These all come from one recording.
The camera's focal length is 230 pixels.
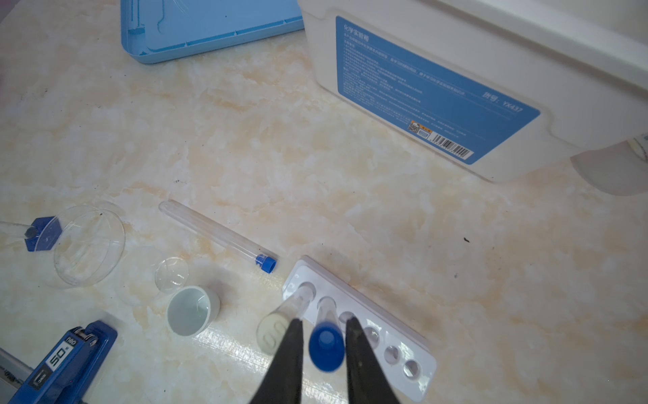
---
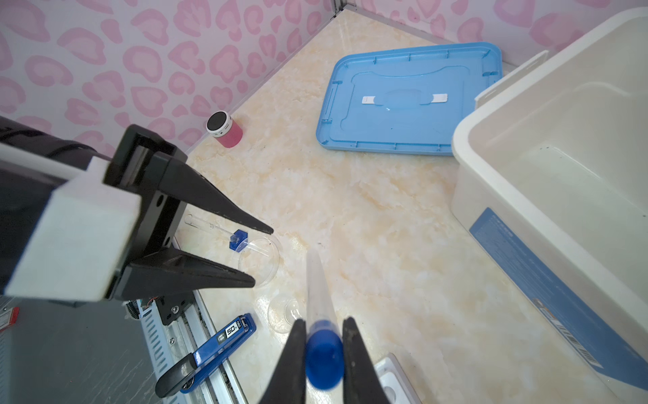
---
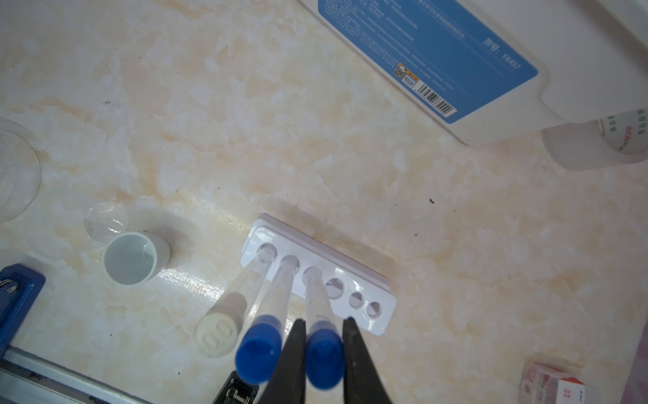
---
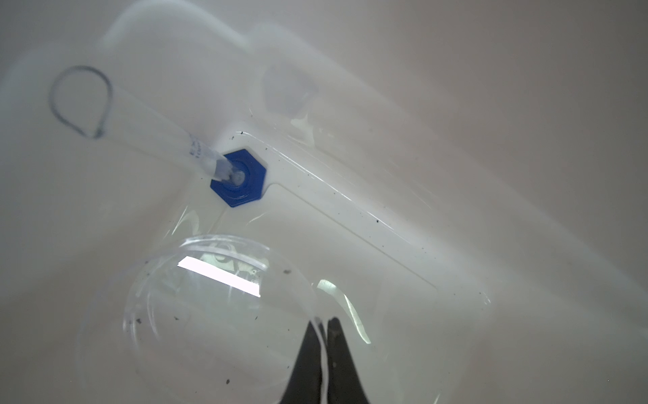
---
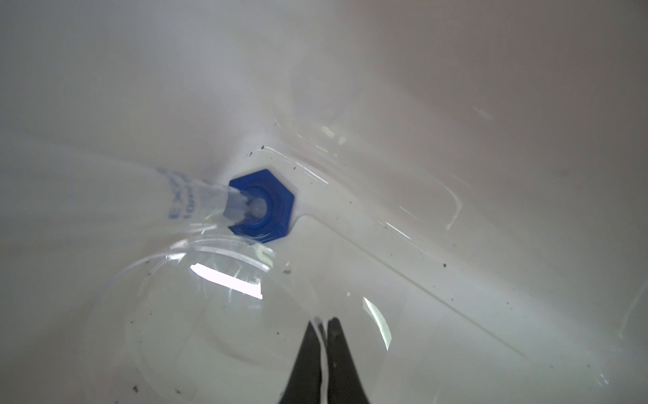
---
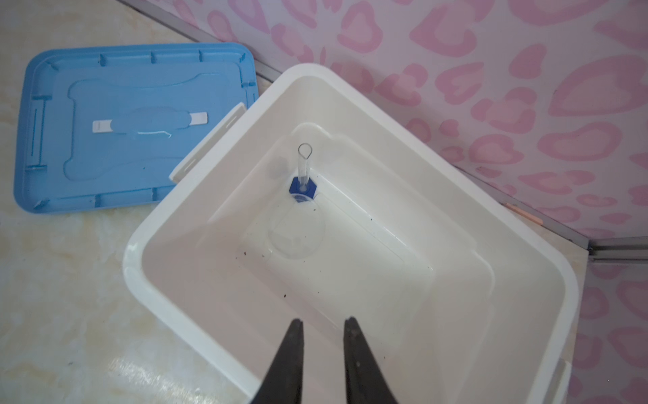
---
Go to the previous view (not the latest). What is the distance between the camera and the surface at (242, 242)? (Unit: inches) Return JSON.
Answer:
{"answer_in": 5.4}
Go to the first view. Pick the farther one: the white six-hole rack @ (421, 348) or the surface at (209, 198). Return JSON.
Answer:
{"answer": "surface at (209, 198)"}
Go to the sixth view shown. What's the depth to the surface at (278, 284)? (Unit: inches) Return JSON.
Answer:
{"answer_in": 13.1}
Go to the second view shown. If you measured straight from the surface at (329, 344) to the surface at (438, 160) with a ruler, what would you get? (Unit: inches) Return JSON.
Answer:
{"answer_in": 15.7}
